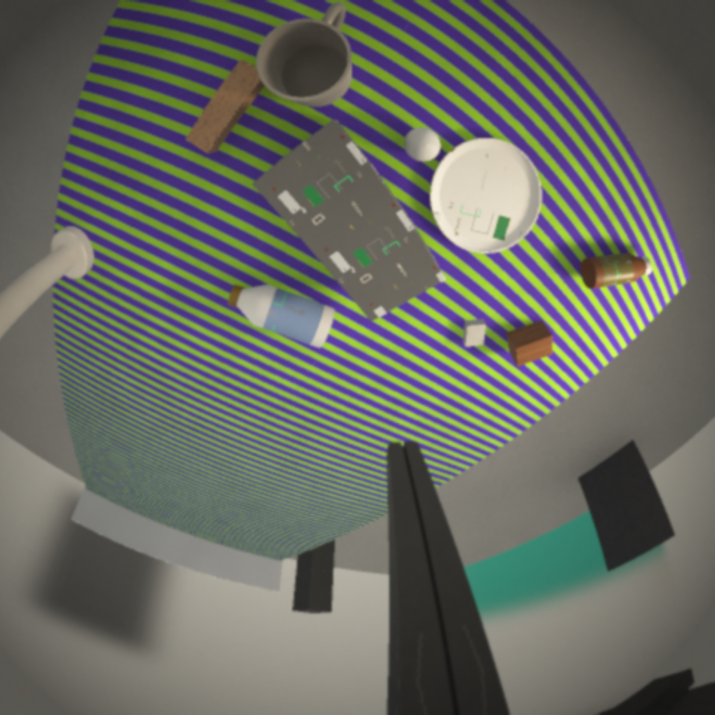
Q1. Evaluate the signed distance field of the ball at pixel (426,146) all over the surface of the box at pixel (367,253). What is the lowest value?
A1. 0.042 metres

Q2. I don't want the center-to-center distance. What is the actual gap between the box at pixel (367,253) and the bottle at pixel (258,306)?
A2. 0.050 metres

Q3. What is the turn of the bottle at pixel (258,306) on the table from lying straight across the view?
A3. 25°

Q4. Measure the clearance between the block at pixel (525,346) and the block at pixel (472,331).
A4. 0.044 metres

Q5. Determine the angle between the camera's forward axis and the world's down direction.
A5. 40°

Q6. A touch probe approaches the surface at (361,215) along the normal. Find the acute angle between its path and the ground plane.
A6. 90°

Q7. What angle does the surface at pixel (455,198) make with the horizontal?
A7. 0°

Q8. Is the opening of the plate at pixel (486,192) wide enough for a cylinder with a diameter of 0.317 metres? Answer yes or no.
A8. no

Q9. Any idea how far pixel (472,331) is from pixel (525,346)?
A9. 0.087 metres

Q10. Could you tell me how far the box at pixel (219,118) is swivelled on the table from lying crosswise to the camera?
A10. 47°

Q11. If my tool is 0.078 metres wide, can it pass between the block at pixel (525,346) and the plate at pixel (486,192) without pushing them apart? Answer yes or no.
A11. yes

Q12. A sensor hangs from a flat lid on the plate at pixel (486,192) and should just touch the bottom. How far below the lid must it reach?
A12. 0.009 metres

